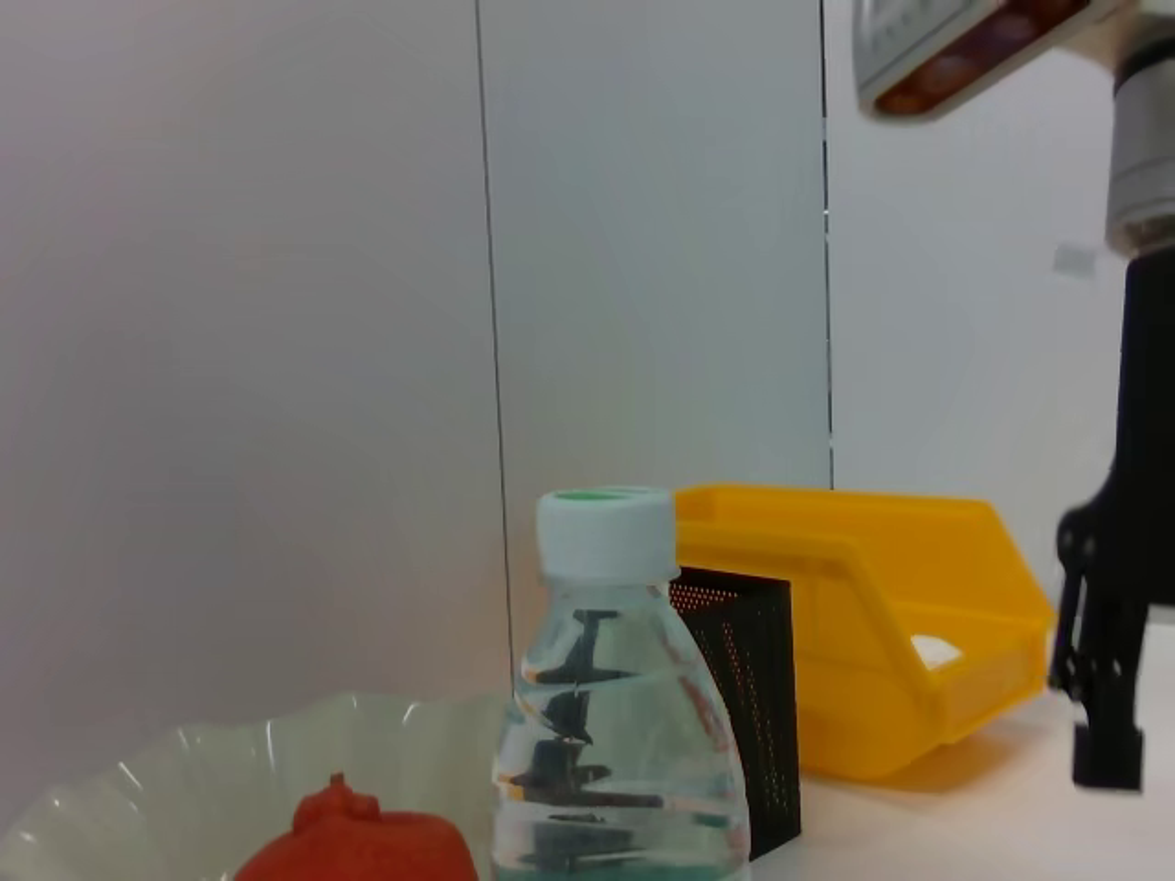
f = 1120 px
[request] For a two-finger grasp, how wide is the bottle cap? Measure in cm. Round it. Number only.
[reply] 3
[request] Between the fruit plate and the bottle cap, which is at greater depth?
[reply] fruit plate
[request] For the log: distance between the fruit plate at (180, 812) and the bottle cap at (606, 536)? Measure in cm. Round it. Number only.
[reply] 30
